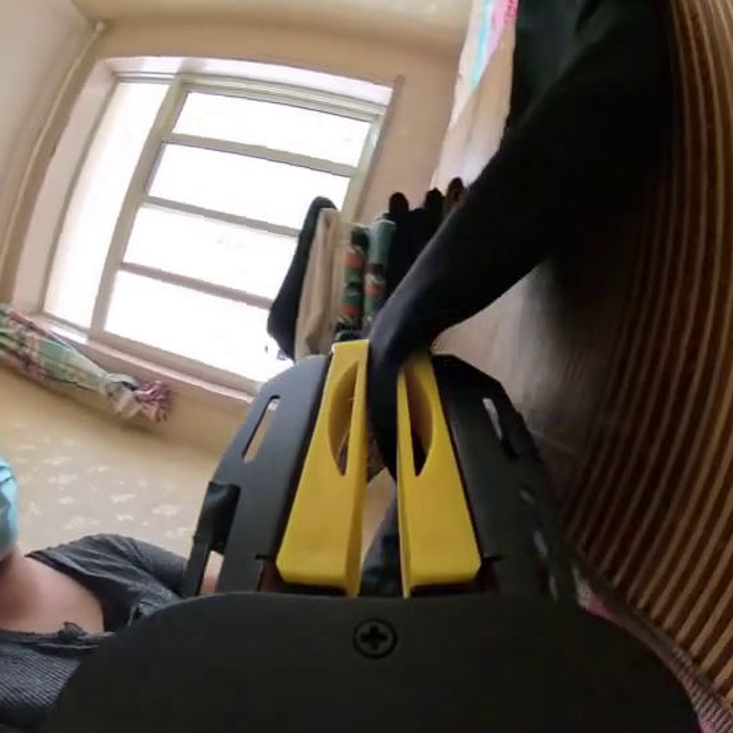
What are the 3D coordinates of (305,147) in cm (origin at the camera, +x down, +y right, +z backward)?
(-133.5, -37.9, -203.3)

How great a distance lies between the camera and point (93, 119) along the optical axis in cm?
197.8

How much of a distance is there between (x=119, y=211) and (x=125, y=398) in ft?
4.167

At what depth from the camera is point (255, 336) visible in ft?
6.986

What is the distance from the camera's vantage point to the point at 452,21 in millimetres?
1359

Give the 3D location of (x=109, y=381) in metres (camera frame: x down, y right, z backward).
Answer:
(0.091, -1.462, -1.828)

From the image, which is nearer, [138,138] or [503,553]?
[503,553]

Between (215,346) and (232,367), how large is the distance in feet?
0.558

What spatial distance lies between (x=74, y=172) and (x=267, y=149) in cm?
157.2

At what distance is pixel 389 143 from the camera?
1.782 metres

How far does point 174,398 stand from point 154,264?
2.890 feet

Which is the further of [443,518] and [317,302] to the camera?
[317,302]

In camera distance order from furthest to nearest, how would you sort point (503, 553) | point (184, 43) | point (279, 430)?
point (184, 43)
point (279, 430)
point (503, 553)

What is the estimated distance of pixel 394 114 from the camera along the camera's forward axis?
1753mm

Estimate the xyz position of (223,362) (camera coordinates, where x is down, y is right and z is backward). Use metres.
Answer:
(-0.022, -0.864, -2.153)

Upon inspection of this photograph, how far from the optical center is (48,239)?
2.048 metres

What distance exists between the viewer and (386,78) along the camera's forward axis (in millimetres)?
1713

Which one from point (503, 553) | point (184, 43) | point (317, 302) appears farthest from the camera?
point (184, 43)

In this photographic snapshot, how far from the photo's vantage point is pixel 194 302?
2.129 metres

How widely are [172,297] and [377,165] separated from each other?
1459 millimetres

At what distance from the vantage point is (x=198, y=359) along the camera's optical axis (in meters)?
2.141

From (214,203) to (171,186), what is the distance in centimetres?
36.0
